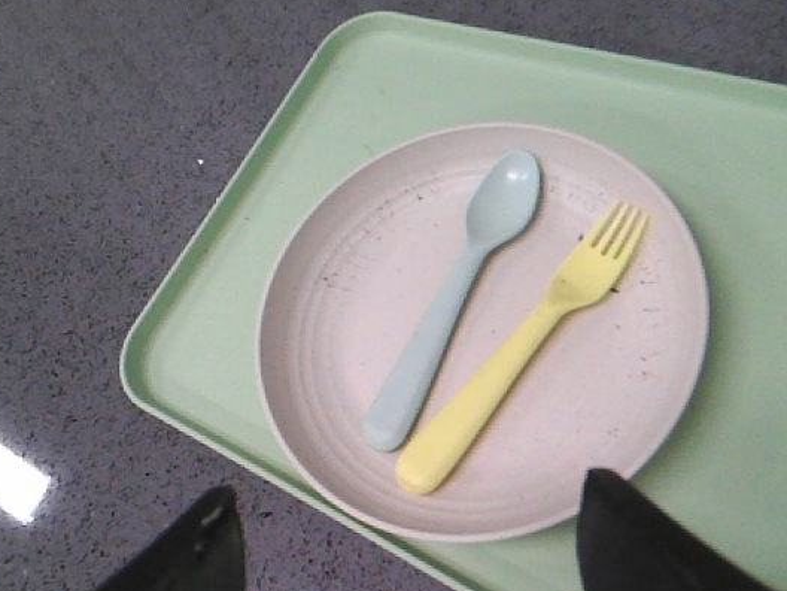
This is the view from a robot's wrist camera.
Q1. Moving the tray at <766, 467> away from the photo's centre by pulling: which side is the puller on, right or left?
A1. right

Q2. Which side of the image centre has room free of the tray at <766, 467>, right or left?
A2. left

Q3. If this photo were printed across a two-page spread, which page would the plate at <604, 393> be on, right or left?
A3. right

